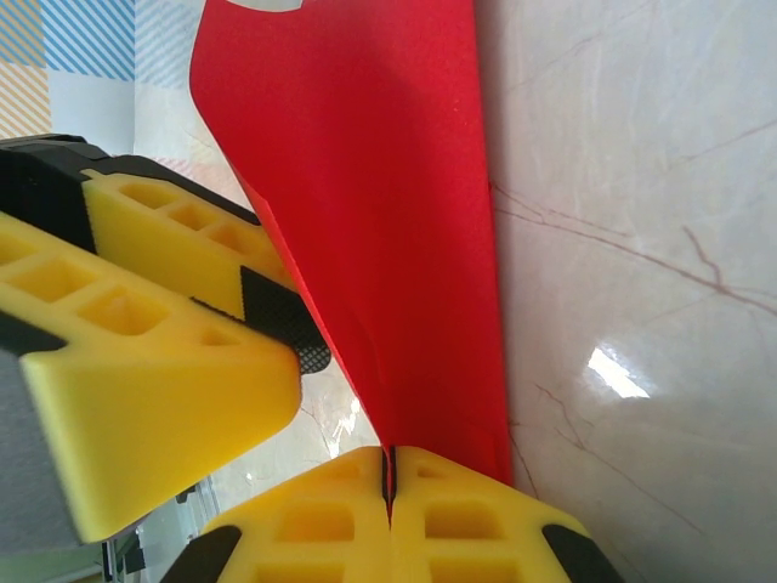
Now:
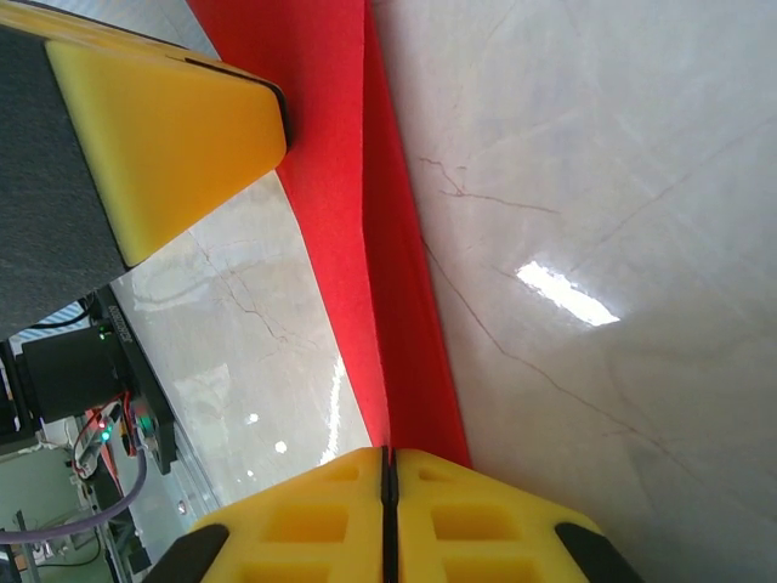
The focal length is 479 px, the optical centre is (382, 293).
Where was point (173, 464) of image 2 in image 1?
[189, 495]
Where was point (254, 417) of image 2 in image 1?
hidden
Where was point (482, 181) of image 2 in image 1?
[611, 449]
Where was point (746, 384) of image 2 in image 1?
out of view
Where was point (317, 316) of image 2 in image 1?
hidden
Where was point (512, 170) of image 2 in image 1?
[652, 460]
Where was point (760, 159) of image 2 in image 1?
out of view
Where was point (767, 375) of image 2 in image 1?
out of view
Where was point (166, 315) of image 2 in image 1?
hidden
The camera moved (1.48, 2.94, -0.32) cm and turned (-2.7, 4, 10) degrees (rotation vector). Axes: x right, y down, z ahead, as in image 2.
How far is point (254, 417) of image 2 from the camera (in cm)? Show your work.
Match in image 1: hidden, so can't triangulate
Depth by eye ≈ 17.9 cm
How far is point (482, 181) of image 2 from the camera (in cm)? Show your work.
Match in image 1: (611, 449)
Lens distortion: small
With the camera's turn undone = (611, 449) rotated by (2.7, -4, -10) degrees = (589, 383)
Shift in y = 383 - 181 = 202 px
Pixels from centre = 383 - 293 = 90 px
Depth = (focal length · move down - pixels from centre · move ahead) / shift = (479 · 2.94 - 90 · (-0.32)) / 202 = (1408.26 - (-28.8)) / 202 = 1437.06 / 202 = 7.1 cm
